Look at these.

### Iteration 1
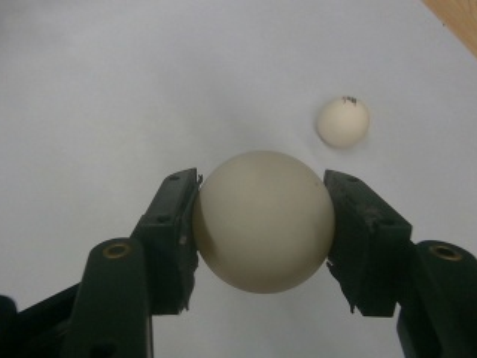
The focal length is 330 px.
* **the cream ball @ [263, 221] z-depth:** 82 mm
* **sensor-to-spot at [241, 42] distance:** 300 mm
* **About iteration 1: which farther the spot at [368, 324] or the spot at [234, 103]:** the spot at [234, 103]
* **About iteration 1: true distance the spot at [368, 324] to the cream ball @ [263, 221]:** 205 mm

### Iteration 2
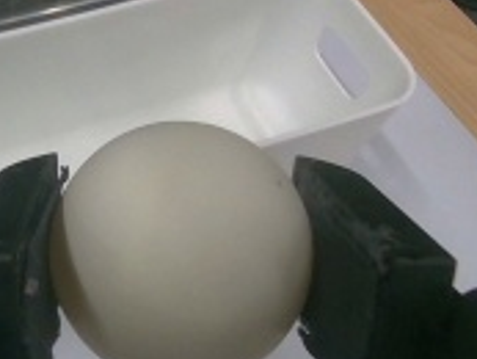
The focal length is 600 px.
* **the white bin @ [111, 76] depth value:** 316 mm
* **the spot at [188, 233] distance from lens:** 83 mm
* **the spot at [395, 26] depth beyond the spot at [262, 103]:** 103 mm
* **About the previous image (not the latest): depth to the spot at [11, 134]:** 241 mm

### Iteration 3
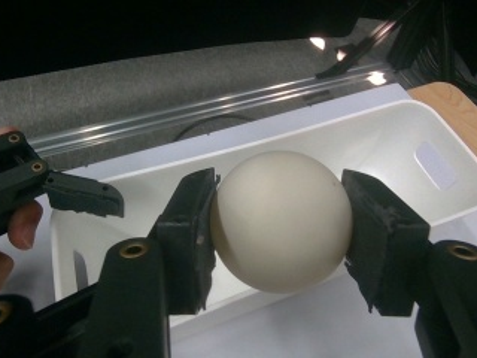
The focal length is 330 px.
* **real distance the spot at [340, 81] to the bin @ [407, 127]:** 1159 mm
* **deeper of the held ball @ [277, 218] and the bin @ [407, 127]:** the bin

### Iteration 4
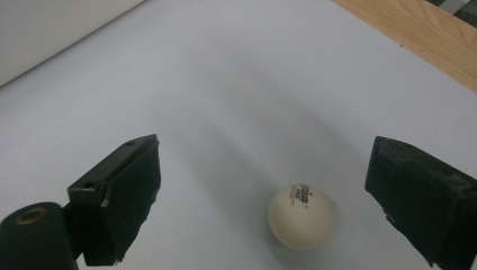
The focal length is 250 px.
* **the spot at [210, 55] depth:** 233 mm
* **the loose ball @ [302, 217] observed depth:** 141 mm

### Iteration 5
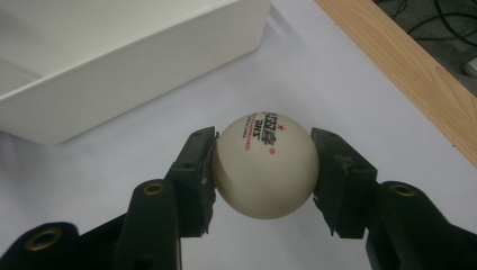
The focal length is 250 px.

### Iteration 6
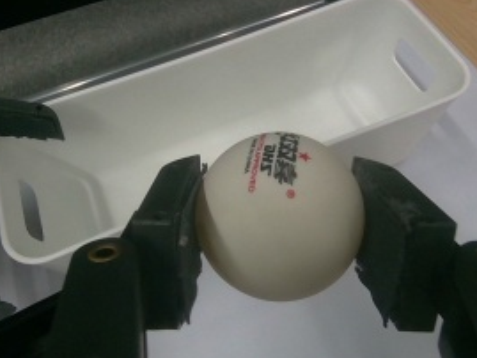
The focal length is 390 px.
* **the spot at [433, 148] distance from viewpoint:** 312 mm
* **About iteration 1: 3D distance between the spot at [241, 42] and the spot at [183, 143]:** 116 mm
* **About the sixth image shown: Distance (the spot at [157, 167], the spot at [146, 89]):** 84 mm
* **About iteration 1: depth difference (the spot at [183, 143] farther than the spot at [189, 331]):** 41 mm
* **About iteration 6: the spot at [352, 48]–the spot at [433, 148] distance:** 104 mm
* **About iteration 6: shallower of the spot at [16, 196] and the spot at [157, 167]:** the spot at [16, 196]
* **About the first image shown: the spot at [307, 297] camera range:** 239 mm
